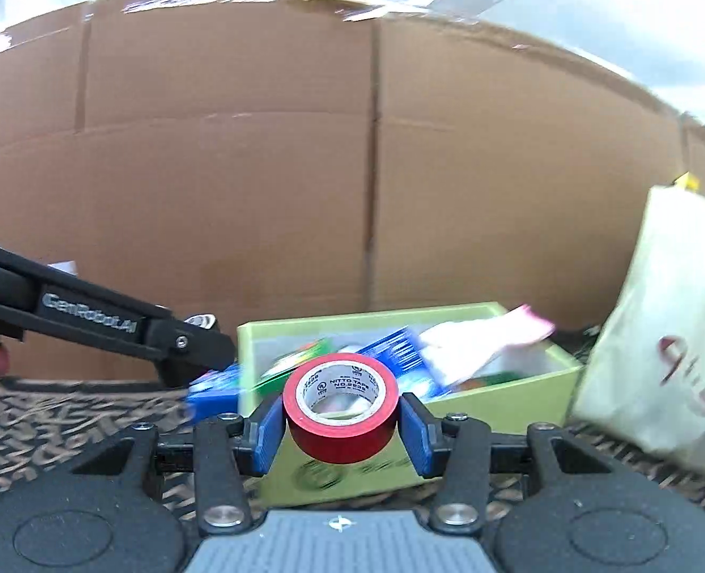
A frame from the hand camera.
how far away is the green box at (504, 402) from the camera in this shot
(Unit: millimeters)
Approximately 272 mm.

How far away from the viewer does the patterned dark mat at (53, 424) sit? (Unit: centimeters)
Approximately 29.6 cm.

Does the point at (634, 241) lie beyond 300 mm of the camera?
Yep.

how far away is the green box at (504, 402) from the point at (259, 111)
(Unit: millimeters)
Approximately 364 mm.

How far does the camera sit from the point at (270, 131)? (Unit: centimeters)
Approximately 39.7 cm.

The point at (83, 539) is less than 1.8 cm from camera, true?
Nope.

